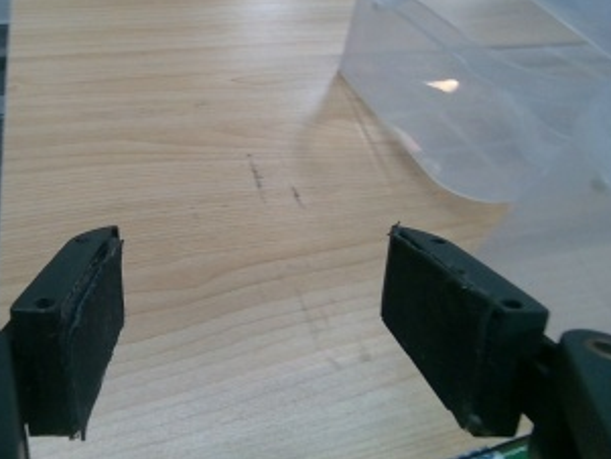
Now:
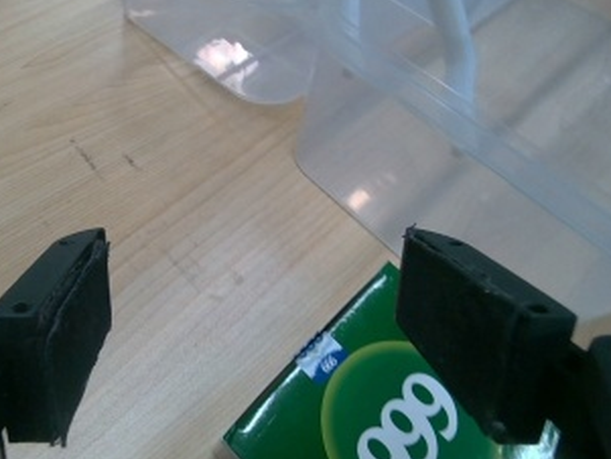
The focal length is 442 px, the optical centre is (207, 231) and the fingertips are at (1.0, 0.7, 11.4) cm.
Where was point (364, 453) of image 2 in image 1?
out of view
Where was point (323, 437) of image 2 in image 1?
out of view
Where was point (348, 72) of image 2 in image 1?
[600, 183]
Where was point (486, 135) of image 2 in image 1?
out of view
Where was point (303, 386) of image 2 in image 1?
out of view
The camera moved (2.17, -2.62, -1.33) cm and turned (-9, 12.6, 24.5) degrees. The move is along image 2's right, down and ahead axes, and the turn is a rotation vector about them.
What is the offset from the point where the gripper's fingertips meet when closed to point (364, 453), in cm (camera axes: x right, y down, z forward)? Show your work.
Match in image 1: out of view, so can't triangulate
Depth by eye ~ 13.0 cm
Right of the camera = (x - centre x) * depth / focal length = (364 - 207) * 13.0 / 442 = 4.6 cm
Down from the camera = (y - centre y) * depth / focal length = (453 - 231) * 13.0 / 442 = 6.5 cm
From the fingertips = (right, down, depth) - fingertips = (4.6, 6.5, 13.0) - (1.0, 0.7, 11.4) = (3.6, 5.8, 1.6) cm
Between the fingers? no
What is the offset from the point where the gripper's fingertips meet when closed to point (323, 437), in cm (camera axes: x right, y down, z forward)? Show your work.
Match in image 1: out of view, so can't triangulate
Depth by eye ~ 13.2 cm
Right of the camera = (x - centre x) * depth / focal length = (323 - 207) * 13.2 / 442 = 3.5 cm
Down from the camera = (y - centre y) * depth / focal length = (437 - 231) * 13.2 / 442 = 6.2 cm
From the fingertips = (right, down, depth) - fingertips = (3.5, 6.2, 13.2) - (1.0, 0.7, 11.4) = (2.5, 5.5, 1.8) cm
Between the fingers? no
